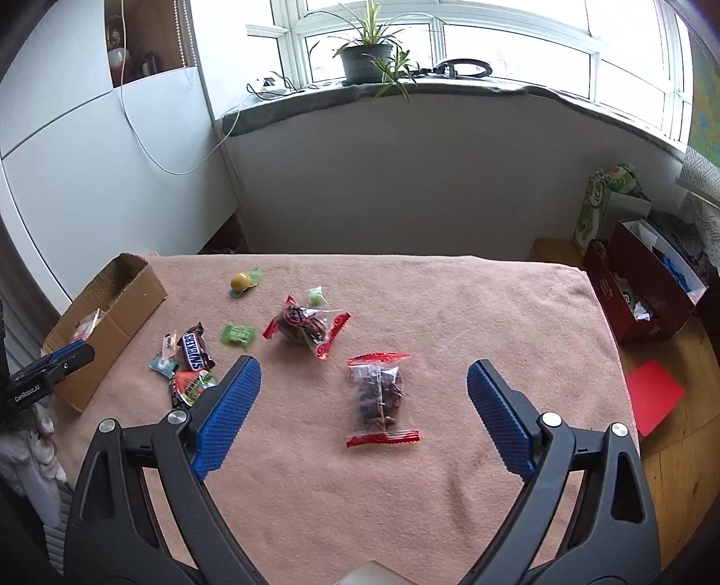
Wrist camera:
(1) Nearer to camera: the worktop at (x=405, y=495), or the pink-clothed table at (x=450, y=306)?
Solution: The worktop.
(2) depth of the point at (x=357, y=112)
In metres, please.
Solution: 0.594 m.
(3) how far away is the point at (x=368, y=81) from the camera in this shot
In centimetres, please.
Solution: 57.7 cm.
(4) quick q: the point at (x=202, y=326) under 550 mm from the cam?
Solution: Yes.
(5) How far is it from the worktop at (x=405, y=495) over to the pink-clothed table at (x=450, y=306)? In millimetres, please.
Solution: 191 mm.
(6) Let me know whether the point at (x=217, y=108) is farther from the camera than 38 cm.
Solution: Yes.
